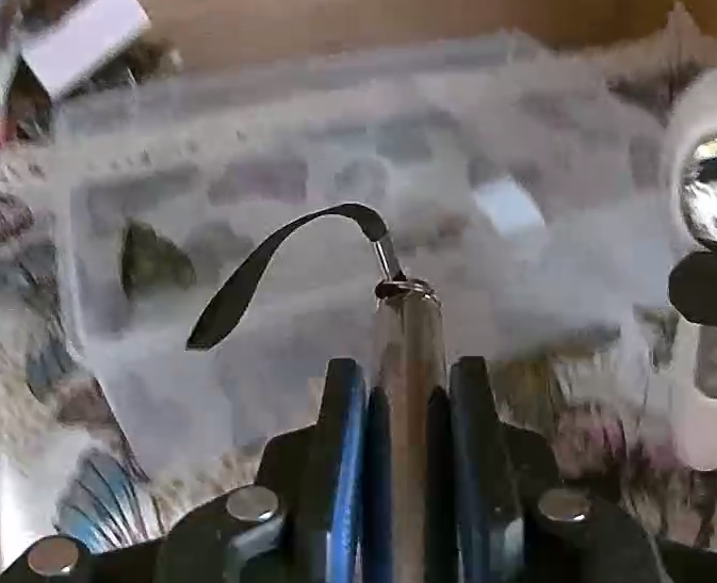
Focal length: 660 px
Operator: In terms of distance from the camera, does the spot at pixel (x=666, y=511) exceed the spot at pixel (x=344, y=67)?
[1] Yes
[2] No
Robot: [2] No
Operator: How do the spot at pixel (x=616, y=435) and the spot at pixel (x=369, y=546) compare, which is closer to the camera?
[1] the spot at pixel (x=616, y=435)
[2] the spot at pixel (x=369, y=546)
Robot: [2] the spot at pixel (x=369, y=546)
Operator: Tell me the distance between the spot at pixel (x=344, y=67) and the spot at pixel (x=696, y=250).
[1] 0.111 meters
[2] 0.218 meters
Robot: [2] 0.218 meters
